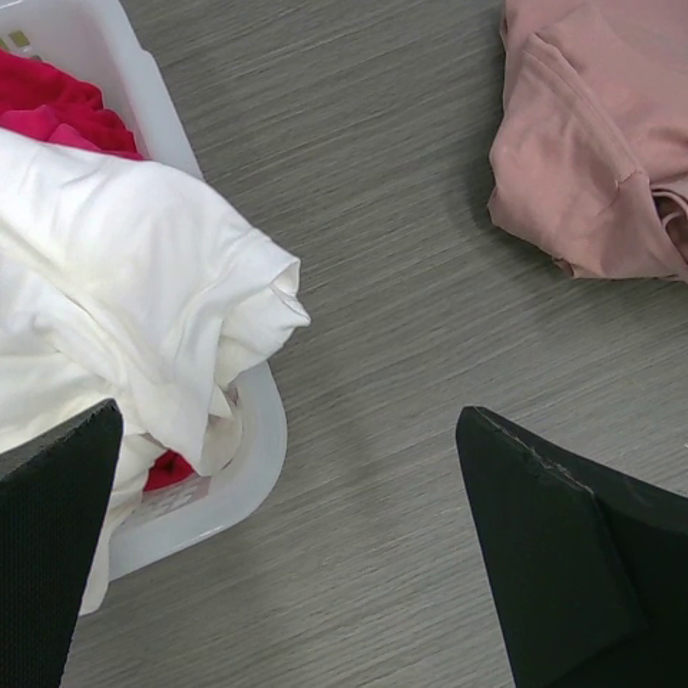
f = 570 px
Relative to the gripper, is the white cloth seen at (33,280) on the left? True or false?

true

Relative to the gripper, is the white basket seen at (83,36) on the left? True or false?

true

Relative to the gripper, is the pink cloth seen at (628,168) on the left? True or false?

false

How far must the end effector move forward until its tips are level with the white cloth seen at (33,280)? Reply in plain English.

The fingertips would draw even with the white cloth seen at (33,280) after a forward move of 7.4cm.

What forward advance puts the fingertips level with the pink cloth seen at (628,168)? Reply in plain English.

The approach depth from the fingertips to the pink cloth seen at (628,168) is about 15.0cm.

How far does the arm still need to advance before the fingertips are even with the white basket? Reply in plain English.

The fingertips would draw even with the white basket after a forward move of 20.3cm.

